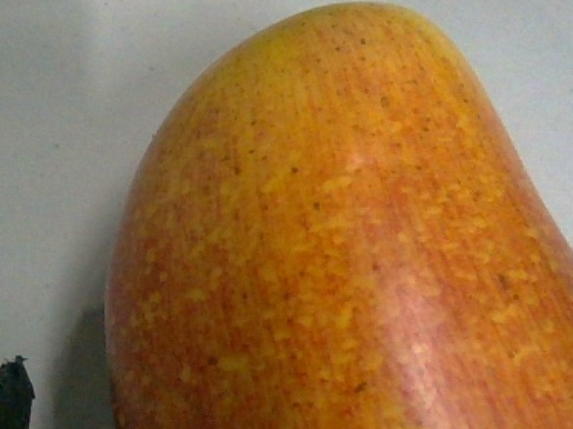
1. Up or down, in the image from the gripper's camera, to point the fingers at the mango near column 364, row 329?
up
